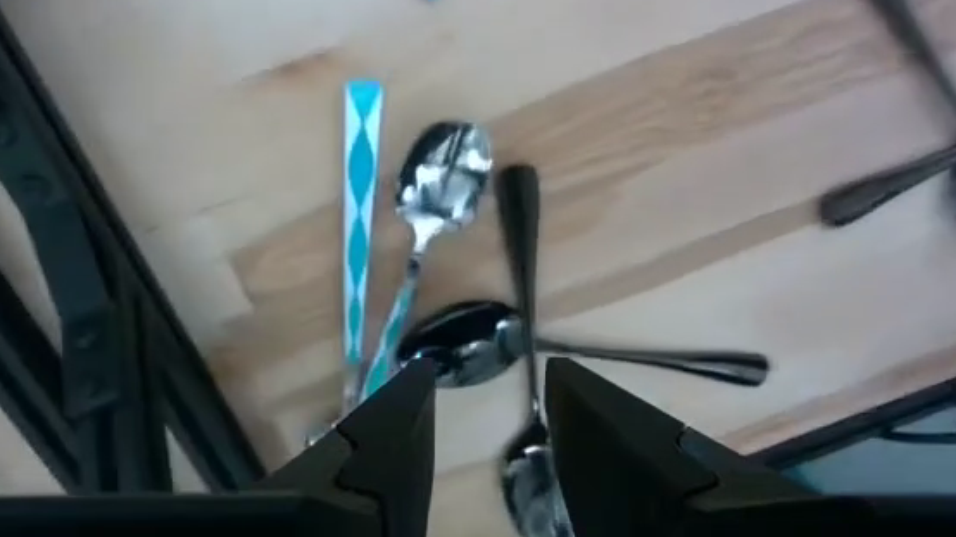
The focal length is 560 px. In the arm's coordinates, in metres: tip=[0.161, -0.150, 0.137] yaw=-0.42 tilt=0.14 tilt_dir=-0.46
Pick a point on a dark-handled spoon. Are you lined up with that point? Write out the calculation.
Dark-handled spoon: at (870, 192)
Going straight down, the gripper lands at: (419, 220)
Gap right in the image ~ 0.219 m
Gap up in the image ~ 0.005 m
Image right, in the arm's axes = (cos(yaw), sin(yaw)) = (cos(-0.42), sin(-0.42)) = (0.913, -0.408)
Image up, in the arm's axes = (-sin(yaw), cos(yaw)) = (0.408, 0.913)
Move = gap right * image right + gap up * image up = 0.219 * (0.913, -0.408) + 0.005 * (0.408, 0.913) = (0.202, -0.085) m
Goal = tip + move = (0.161, -0.150) + (0.202, -0.085) = (0.363, -0.235) m
Length of the move = sqrt(0.202**2 + (-0.085)**2) = 0.219 m
Lined up (within 0.02 m)? 0.219 >= 0.02, so no
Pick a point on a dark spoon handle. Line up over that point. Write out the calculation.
Dark spoon handle: at (739, 368)
Going straight down, the gripper lands at: (419, 220)
Gap right in the image ~ 0.167 m
Gap up in the image ~ -0.087 m
Image right, in the arm's axes = (cos(yaw), sin(yaw)) = (cos(-0.42), sin(-0.42)) = (0.913, -0.408)
Image up, in the arm's axes = (-sin(yaw), cos(yaw)) = (0.408, 0.913)
Move = gap right * image right + gap up * image up = 0.167 * (0.913, -0.408) + (-0.087) * (0.408, 0.913) = (0.117, -0.148) m
Goal = tip + move = (0.161, -0.150) + (0.117, -0.148) = (0.278, -0.298) m
Length of the move = sqrt(0.117**2 + (-0.148)**2) = 0.189 m
Lined up already (within 0.02 m)? 0.189 >= 0.02, so no
